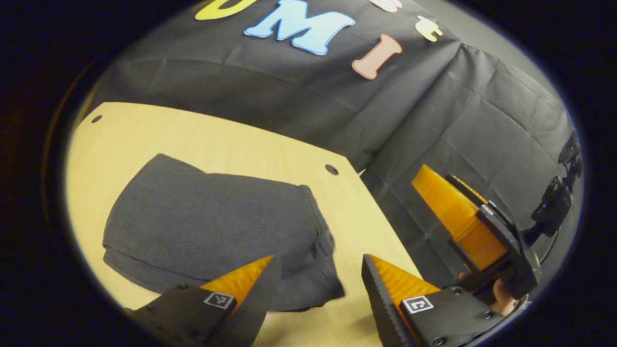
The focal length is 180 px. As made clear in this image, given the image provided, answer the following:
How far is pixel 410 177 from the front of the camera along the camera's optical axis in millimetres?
816

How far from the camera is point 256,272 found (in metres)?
0.105

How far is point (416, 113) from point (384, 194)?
1.789ft

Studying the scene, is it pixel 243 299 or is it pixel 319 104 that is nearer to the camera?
pixel 243 299

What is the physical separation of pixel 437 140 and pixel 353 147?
47.7 cm

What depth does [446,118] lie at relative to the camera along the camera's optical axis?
643 mm

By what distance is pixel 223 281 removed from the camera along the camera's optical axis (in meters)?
0.086

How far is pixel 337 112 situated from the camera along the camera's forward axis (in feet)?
2.581

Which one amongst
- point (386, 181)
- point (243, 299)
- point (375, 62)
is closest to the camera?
point (243, 299)

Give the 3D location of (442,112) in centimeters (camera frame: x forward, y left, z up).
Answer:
(64.2, -68.3, 37.7)

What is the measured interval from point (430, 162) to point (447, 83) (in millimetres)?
539

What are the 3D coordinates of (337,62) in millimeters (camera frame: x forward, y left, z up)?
(629, -118, 583)

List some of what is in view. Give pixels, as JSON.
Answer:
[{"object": "jeans", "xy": [217, 231]}, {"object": "wooden table", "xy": [190, 144]}]

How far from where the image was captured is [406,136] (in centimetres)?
76.2

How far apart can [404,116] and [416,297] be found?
94.2 centimetres

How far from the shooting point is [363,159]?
95.3 cm

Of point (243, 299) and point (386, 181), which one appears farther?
point (386, 181)

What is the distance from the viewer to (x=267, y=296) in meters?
0.089
